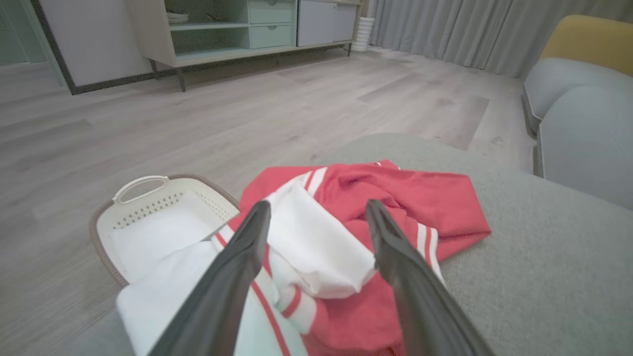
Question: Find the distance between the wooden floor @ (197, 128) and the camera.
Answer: 1.086m.

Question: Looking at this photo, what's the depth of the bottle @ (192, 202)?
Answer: No bottle in this image.

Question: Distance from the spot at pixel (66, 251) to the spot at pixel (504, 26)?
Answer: 3.755m.

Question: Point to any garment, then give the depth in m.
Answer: (395, 198), 0.220m

